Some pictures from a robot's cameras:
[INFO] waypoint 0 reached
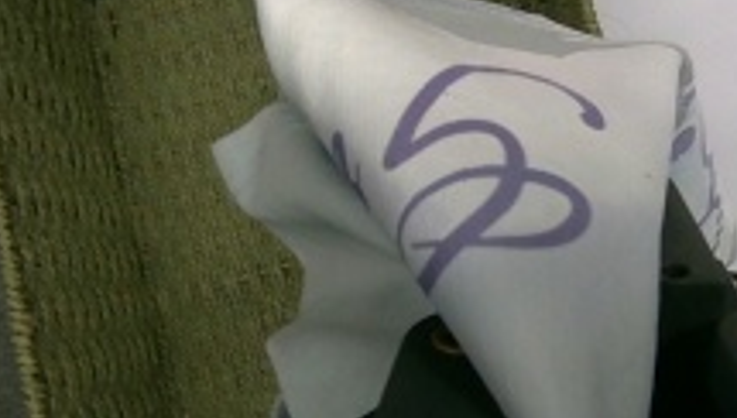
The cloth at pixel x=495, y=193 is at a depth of 74 millimetres.
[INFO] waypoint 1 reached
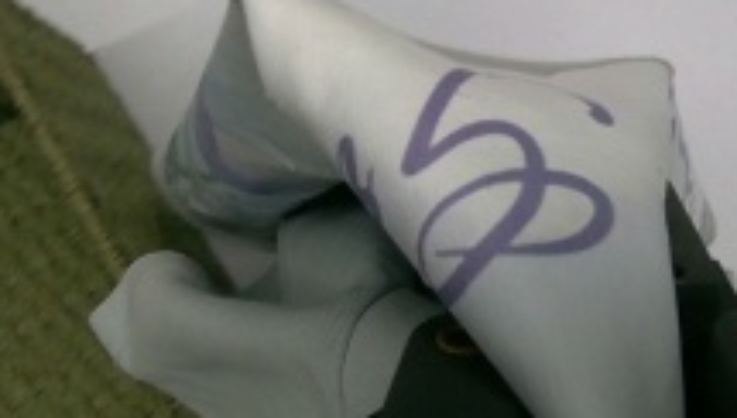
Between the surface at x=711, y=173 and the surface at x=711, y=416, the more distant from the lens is the surface at x=711, y=173.
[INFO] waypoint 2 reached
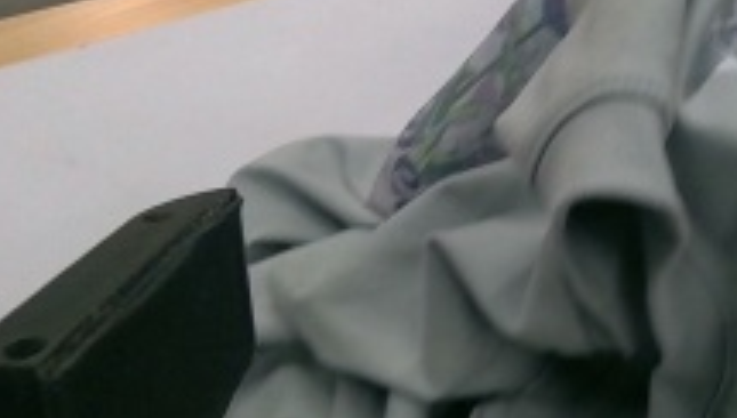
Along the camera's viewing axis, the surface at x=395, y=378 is 217 millimetres out.
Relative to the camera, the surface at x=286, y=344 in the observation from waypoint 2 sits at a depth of 248 millimetres.
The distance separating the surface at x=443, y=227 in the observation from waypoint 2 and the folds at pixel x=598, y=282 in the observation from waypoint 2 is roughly 86 millimetres.
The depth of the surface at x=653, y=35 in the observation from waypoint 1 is 402 millimetres.
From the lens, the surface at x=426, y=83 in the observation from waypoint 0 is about 83 millimetres away.
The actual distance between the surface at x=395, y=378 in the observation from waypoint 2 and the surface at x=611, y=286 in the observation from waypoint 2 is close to 87 millimetres.
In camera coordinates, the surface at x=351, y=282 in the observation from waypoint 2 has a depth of 231 millimetres.
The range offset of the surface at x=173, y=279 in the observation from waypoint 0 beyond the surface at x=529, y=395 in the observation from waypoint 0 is 364 millimetres.
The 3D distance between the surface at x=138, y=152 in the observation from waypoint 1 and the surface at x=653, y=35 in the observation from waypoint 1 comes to 283 millimetres.
